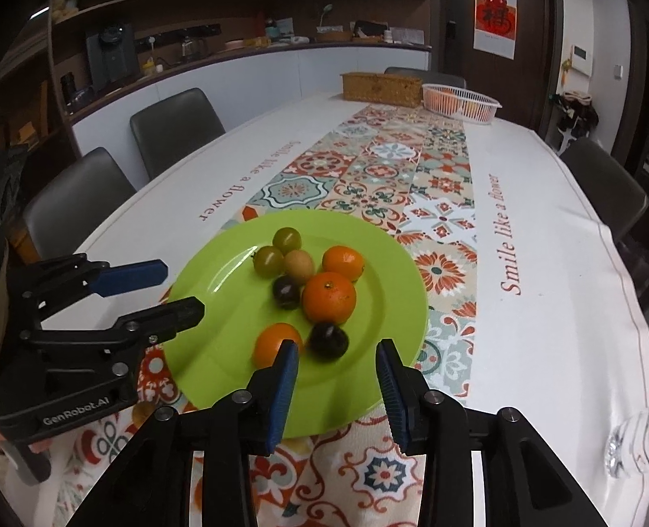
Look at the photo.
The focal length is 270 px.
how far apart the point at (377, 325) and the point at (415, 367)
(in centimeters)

4

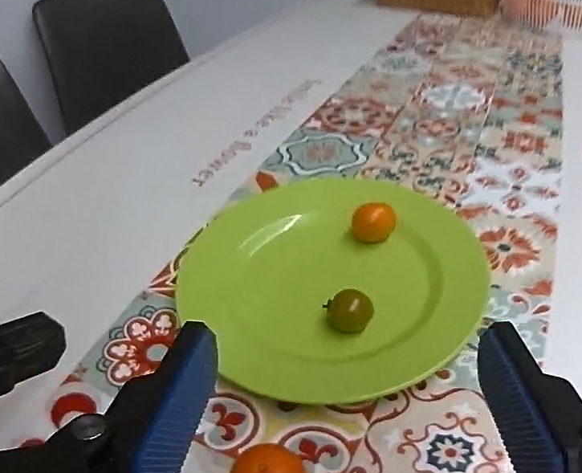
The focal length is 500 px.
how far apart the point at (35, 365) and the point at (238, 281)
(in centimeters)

24

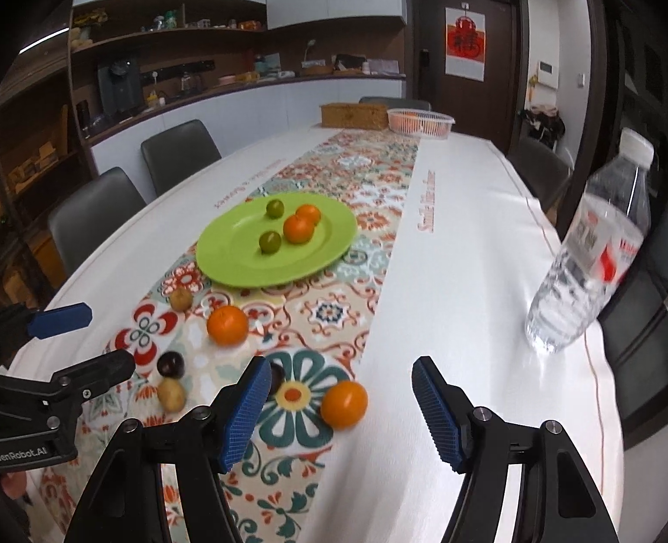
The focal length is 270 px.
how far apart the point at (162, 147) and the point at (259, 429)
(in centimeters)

119

